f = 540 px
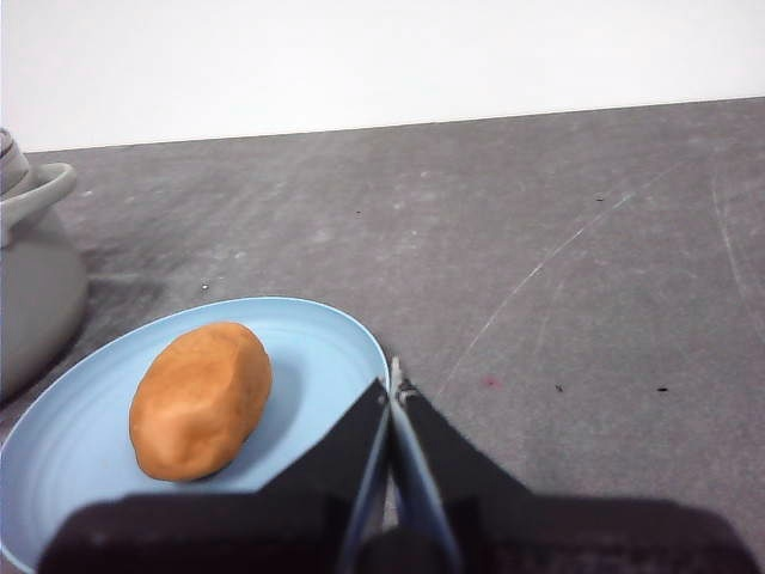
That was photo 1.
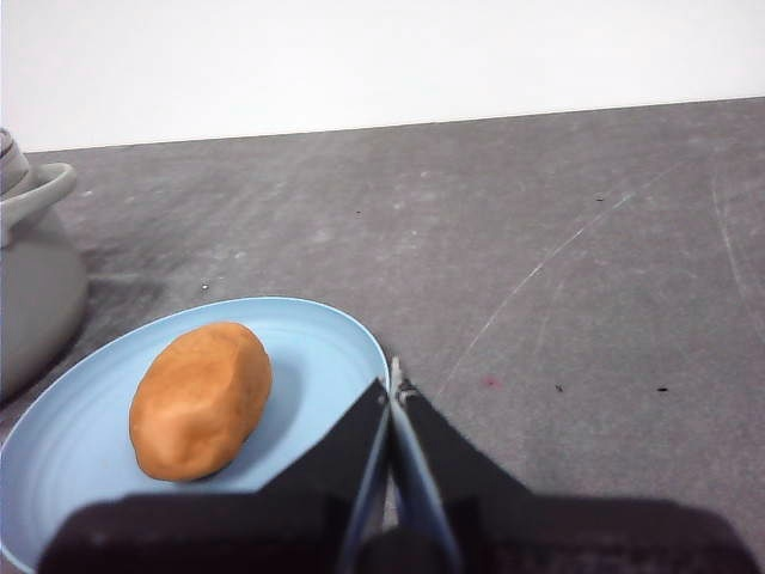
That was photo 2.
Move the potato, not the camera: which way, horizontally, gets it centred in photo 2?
Right

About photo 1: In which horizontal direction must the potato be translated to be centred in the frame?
Right

